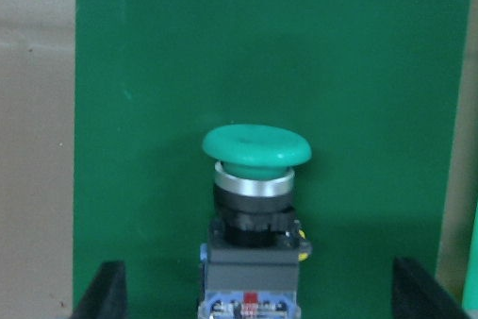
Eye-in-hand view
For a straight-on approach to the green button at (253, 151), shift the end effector 0 cm to the left and 5 cm up.
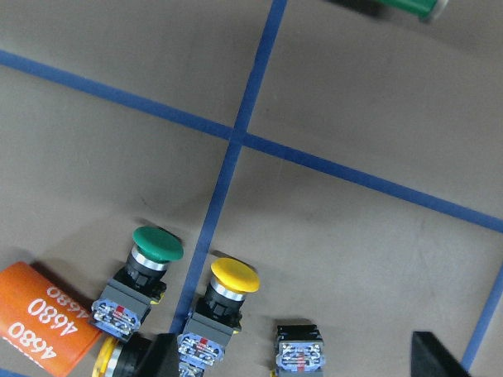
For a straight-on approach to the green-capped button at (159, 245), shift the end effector 9 cm to the left and 1 cm up.
